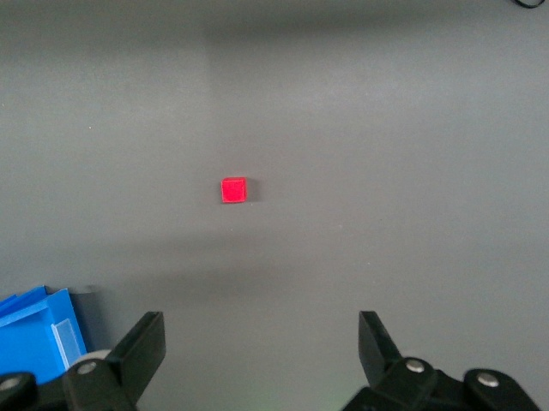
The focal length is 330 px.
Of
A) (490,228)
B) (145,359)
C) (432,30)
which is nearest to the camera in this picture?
(145,359)

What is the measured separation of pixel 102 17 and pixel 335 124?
0.410 metres

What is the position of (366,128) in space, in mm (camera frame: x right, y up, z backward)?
(149, 130, -547)

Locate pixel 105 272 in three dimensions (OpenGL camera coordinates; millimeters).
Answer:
(-316, -122, -608)

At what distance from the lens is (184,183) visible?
22.61 inches

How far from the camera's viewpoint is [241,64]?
0.533 meters

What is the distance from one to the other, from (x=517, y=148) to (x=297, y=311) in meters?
0.470

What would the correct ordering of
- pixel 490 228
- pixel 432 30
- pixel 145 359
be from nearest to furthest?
pixel 145 359
pixel 432 30
pixel 490 228

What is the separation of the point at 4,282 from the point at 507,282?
3.048 ft

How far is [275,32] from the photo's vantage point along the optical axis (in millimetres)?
522

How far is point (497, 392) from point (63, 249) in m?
0.683

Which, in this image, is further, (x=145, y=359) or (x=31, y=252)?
(x=31, y=252)

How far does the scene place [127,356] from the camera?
0.116 meters

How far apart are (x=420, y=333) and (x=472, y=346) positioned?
0.335 feet

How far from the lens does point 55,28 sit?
1.729ft

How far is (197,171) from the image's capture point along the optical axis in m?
0.569

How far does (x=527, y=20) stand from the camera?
0.507 m

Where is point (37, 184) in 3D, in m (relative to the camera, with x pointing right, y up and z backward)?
(-0.423, 0.039, -0.580)

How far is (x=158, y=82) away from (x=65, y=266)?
37.8cm

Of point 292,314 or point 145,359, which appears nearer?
point 145,359

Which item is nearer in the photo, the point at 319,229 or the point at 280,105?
the point at 280,105

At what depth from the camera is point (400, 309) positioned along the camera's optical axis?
2.000ft

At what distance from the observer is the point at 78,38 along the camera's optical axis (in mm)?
529
